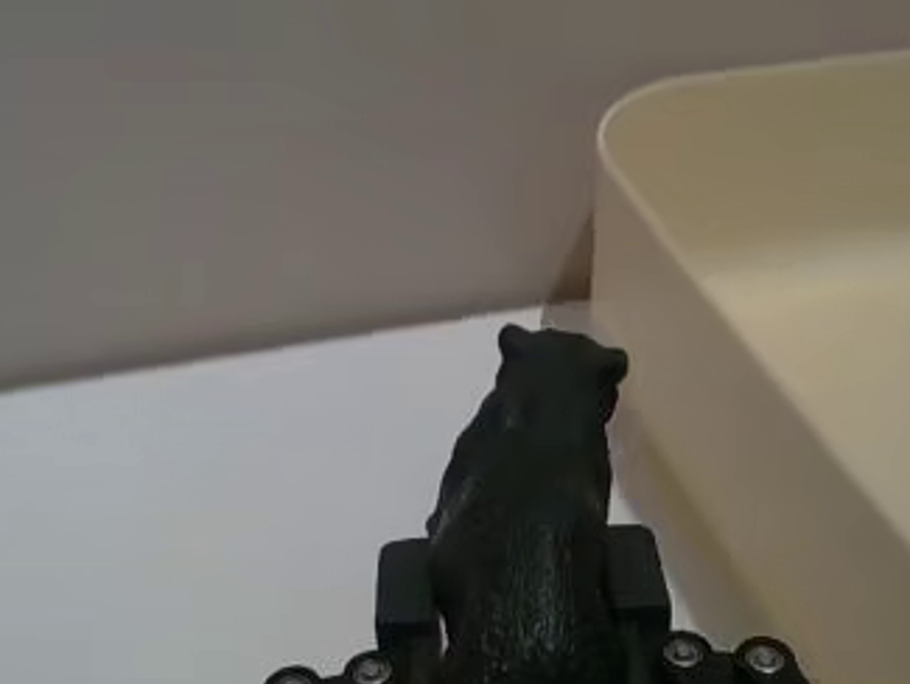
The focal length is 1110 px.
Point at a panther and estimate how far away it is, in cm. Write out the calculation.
Position in the image: (527, 520)
Edge pixels: (431, 561), (604, 566)
Size in the image = √((604 - 431)² + (566 - 561)²) = 173 px
True size ≈ 2.5 cm
Distance from the camera = focal length · true size / size in the image = 1110 · 2.5 / 173 = 16.0 cm
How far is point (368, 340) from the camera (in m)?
0.365
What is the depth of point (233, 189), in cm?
32.4
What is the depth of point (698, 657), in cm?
15.1
